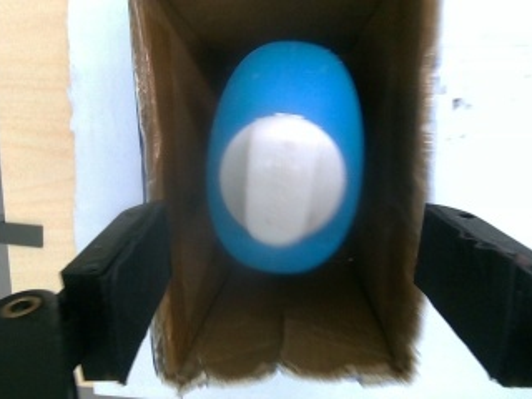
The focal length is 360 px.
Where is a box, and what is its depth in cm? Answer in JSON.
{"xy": [323, 323], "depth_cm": 16.4}
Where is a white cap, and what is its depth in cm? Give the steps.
Position in the image: (281, 170)
Opposite edges: (238, 222), (327, 134)
Size in pixels = sqrt((327 - 238)^2 + (222 - 134)^2) = 125 px
Physical size ≈ 3.5 cm
Distance = focal length * physical size / size in pixels = 360 * 3.5 / 125 = 10.1 cm
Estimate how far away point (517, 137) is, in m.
0.268
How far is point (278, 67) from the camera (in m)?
0.125
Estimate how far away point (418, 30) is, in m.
0.119
